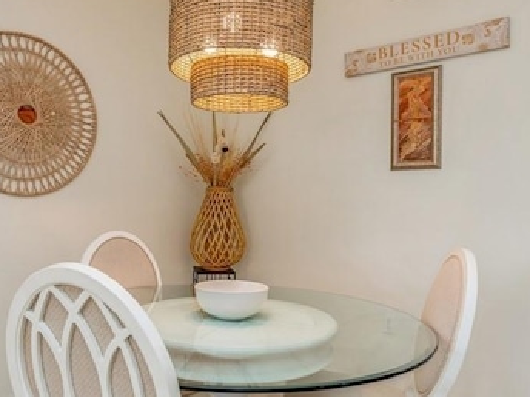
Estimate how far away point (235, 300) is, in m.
1.578
